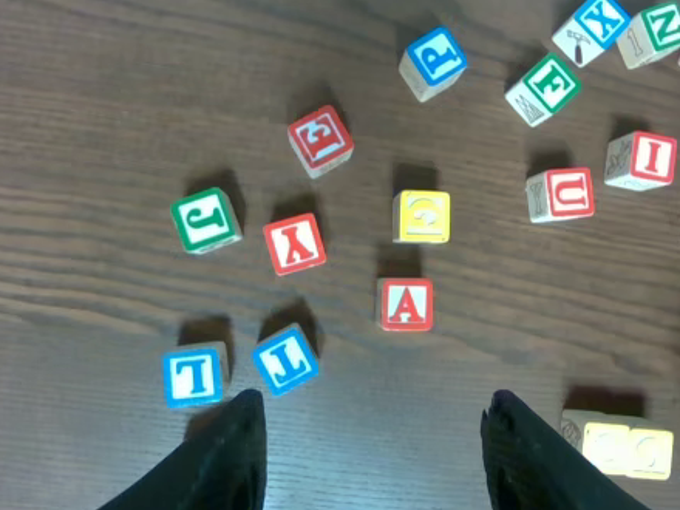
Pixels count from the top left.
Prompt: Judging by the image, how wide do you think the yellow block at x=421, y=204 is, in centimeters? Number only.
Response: 3.2

